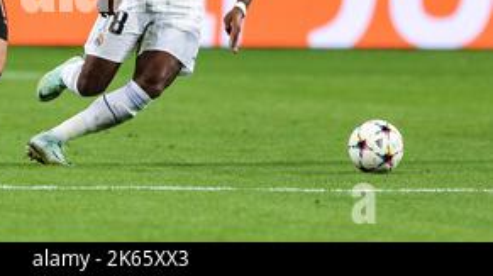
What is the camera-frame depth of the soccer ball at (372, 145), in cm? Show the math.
Opposite edges: (346, 145), (404, 145)
True size across the line of sight ≈ 32.5 cm
Size in the image = 404 - 346 = 58 px
Focal length ≈ 2010 px
Distance from the camera = focal length · true size / size in the image = 2010 · 32.5 / 58 = 1126.3 cm
